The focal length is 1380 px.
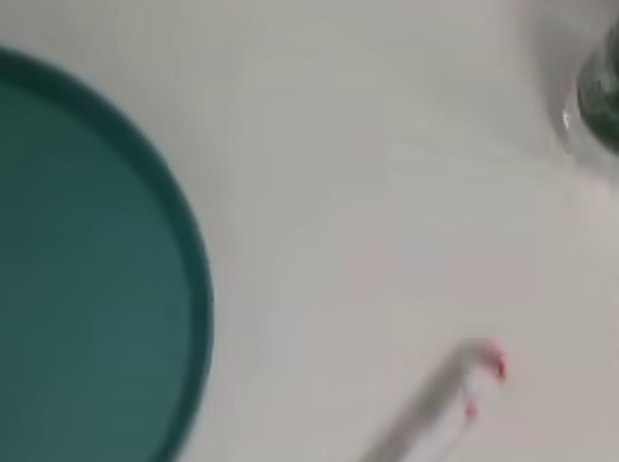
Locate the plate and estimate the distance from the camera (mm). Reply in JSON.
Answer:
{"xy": [24, 258], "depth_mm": 475}

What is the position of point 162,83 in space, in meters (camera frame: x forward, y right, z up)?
(0.525, -0.056, 0.056)

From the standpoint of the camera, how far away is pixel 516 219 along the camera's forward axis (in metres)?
0.527

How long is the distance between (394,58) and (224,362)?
14.5 cm

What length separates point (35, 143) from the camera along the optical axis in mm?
493

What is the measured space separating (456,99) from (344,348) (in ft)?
0.379

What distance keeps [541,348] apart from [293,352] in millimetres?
90

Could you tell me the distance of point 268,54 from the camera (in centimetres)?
53.8

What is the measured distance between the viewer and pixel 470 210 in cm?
52.5

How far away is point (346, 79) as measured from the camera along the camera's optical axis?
540mm

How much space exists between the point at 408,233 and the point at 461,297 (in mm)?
30

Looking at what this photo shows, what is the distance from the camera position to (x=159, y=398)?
462mm

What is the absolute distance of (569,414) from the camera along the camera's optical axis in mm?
497

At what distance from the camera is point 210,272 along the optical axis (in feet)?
1.624

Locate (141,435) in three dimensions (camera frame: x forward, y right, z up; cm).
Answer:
(45.6, -5.5, -6.6)
